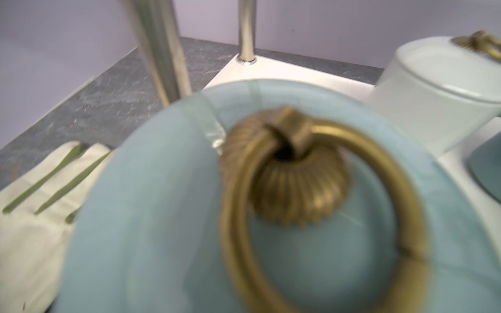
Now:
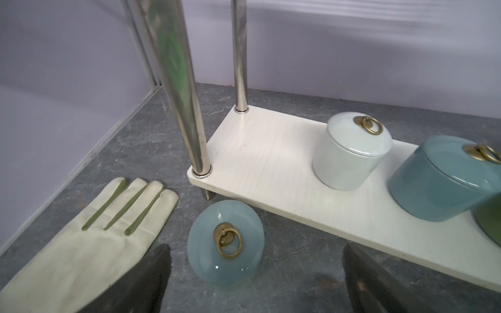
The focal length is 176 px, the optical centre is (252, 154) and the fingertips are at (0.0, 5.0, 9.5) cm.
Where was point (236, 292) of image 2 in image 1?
out of view
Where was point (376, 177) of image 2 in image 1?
[451, 153]
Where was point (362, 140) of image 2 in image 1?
[475, 73]
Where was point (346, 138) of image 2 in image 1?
[440, 69]
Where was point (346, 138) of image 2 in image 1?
[440, 70]
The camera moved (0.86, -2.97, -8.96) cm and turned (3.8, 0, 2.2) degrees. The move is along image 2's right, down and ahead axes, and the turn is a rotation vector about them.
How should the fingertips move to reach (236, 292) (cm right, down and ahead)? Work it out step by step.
Match in image 1: out of view, so can't triangulate
Depth by eye: about 22.5 cm
Right of the camera: about -2.1 cm
Down from the camera: about 16.6 cm
From the fingertips = (right, down, depth) - fingertips = (-2.1, 16.6, 22.5) - (0.0, 5.0, 9.5) = (-2.1, 11.6, 13.0) cm
Is that point where the fingertips would close? no
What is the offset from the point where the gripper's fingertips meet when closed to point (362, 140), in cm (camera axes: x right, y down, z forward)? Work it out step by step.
Match in image 1: (475, 73)
Lens distortion: small
Without the rotation = (475, 73) rotated by (-3.8, 0, -2.2) degrees = (466, 79)
Disparity in x = 466 - 362 = 104 px
Pixels from centre = 466 - 252 = 214 px
Depth = (focal length * move right - pixels from centre * move ahead) / disparity = (176 * 0.86 - 214 * (-8.96)) / 104 = (151.36 - (-1917.44)) / 104 = 2068.8 / 104 = 19.9 cm
Right of the camera = (x - centre x) * depth / focal length = (362 - 252) * 19.9 / 176 = 12.4 cm
Down from the camera = (y - centre y) * depth / focal length = (140 - 154) * 19.9 / 176 = -1.6 cm
From the fingertips = (right, down, depth) - fingertips = (12.4, -1.6, 19.9) - (0.0, 5.0, 9.5) = (12.4, -6.6, 10.4) cm
Is that point where the fingertips would close? no
